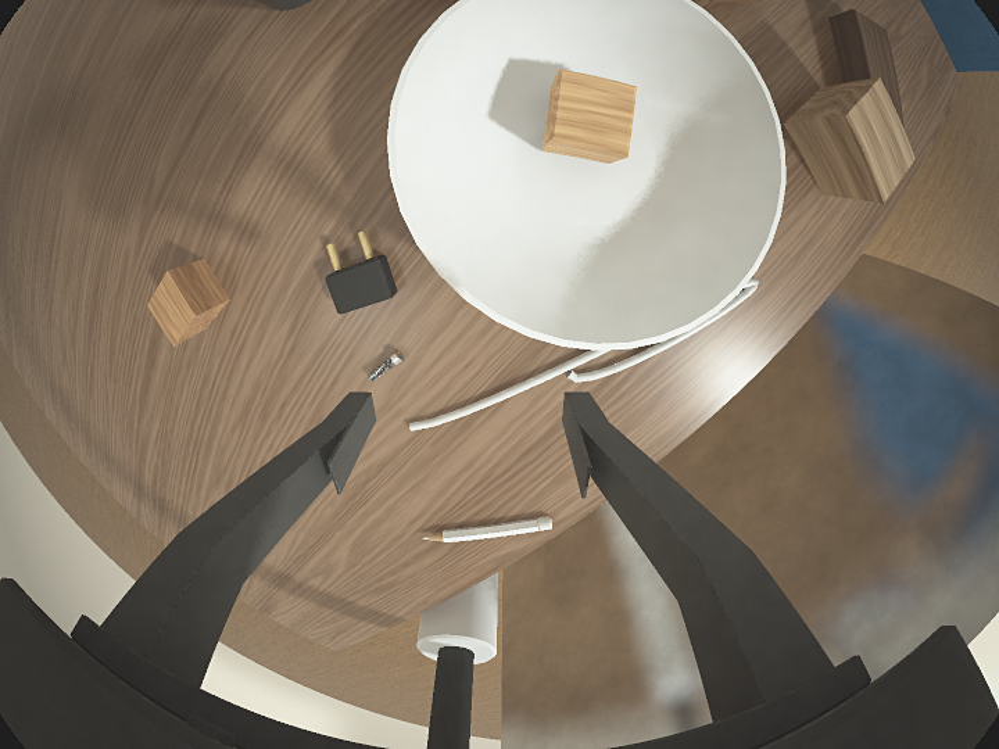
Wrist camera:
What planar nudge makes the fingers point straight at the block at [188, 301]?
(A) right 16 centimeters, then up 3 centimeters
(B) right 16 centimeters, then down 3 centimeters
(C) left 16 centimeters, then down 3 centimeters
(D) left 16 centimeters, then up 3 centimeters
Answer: D
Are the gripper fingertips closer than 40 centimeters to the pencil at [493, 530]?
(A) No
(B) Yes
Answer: B
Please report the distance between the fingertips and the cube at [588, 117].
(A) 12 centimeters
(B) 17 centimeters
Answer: A
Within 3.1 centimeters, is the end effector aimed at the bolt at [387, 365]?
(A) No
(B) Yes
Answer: A
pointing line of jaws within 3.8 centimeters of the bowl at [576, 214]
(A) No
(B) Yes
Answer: A
